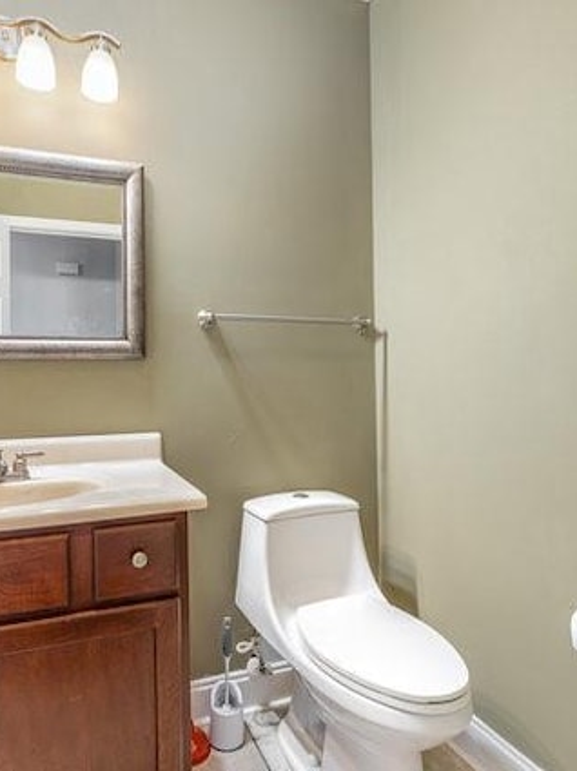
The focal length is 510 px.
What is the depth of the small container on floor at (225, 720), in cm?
155.0
